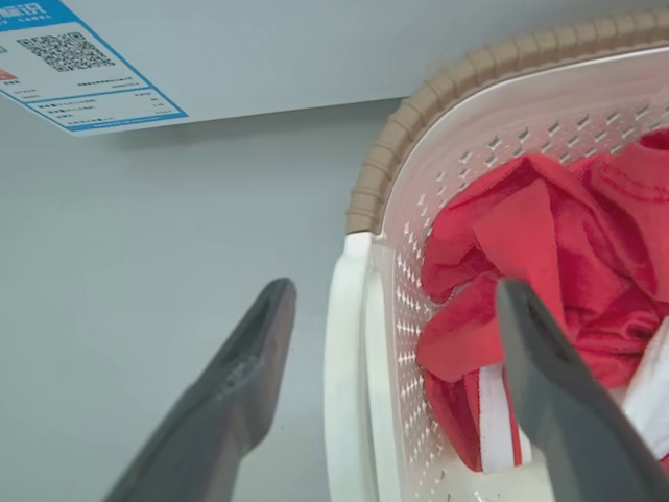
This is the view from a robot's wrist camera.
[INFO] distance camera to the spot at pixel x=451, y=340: 18.0 centimeters
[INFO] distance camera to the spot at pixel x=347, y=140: 30.4 centimeters
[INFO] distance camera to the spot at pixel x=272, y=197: 31.2 centimeters
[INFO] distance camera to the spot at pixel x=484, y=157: 18.6 centimeters
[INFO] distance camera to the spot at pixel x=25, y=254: 32.4 centimeters
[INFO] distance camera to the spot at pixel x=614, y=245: 17.3 centimeters
